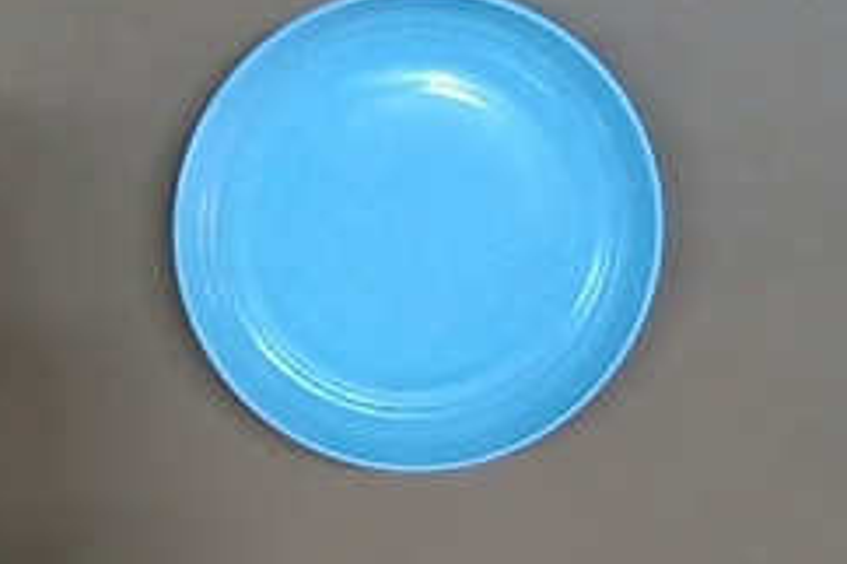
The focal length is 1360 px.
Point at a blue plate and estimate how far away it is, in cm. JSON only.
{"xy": [421, 208], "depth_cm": 56.5}
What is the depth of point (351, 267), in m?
0.569
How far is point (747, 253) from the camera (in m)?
0.577
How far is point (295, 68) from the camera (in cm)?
54.9
